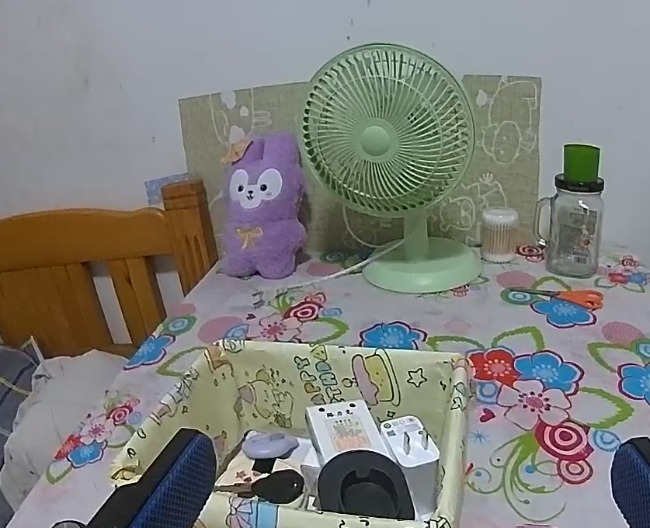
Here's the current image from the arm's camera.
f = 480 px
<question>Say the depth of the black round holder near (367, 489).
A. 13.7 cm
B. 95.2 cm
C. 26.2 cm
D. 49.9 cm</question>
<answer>C</answer>
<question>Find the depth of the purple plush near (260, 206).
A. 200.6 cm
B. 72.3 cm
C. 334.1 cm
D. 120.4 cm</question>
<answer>B</answer>
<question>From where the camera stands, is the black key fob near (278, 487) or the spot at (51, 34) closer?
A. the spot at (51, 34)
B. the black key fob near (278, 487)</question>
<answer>B</answer>
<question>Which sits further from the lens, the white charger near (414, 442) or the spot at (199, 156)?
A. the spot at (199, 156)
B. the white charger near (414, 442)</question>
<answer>A</answer>
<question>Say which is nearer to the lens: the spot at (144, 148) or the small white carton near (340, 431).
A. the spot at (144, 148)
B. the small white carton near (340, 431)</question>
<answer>B</answer>
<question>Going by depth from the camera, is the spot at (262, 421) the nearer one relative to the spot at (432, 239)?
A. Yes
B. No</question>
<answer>A</answer>
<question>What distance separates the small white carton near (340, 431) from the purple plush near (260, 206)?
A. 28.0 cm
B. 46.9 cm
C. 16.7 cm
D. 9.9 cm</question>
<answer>B</answer>
